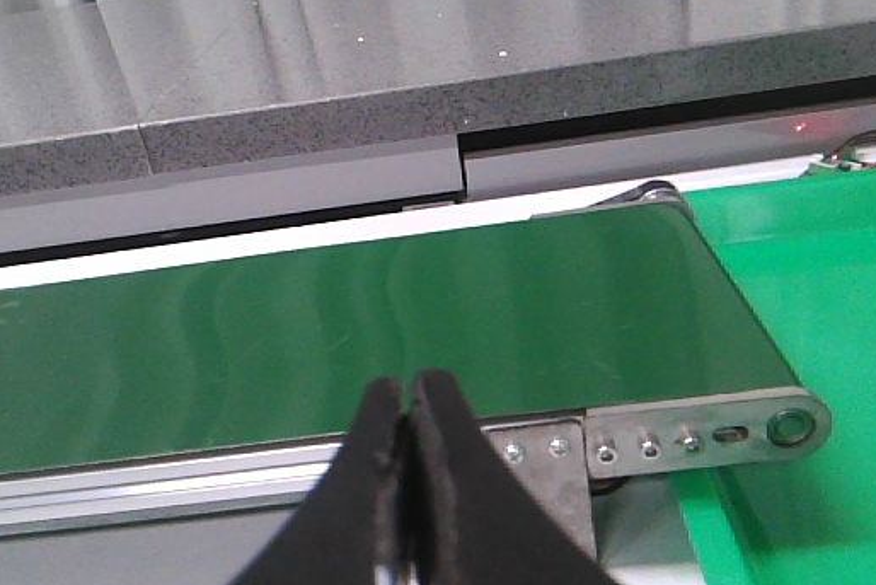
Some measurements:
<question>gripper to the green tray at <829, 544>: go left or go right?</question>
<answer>right</answer>
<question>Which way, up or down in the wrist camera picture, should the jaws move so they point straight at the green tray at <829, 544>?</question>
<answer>down</answer>
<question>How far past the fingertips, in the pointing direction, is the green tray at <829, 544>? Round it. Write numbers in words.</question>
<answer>six inches</answer>
